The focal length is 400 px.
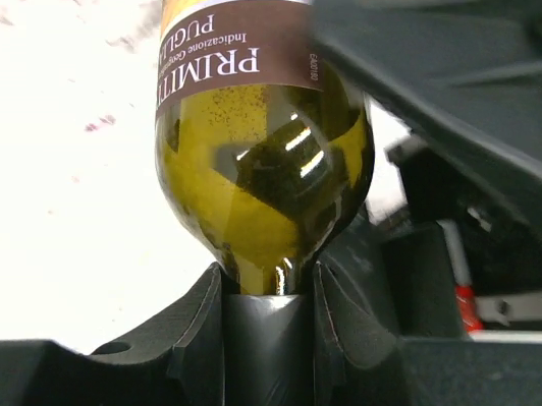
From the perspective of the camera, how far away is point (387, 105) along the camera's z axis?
0.096 m

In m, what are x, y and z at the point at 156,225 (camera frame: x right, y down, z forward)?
(-0.096, 0.019, 0.341)

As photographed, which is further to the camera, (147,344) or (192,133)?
(192,133)

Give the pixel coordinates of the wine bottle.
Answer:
[261,177]

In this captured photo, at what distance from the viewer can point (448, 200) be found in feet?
0.583

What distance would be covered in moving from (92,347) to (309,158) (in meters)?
0.320

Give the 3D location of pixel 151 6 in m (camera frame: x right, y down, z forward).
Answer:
(-0.088, -0.145, 0.305)

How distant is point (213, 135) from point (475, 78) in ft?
0.224

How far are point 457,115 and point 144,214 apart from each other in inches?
11.25

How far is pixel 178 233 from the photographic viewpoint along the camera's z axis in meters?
0.347

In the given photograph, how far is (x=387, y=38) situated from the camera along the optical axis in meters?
0.094

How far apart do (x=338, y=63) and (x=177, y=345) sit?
7.0cm

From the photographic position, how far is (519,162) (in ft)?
0.303

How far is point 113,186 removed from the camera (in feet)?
1.064

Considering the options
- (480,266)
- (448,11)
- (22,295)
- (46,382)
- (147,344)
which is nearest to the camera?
(46,382)

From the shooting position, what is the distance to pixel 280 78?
0.357ft

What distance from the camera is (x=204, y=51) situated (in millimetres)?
113

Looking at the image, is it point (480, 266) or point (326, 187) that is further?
point (480, 266)
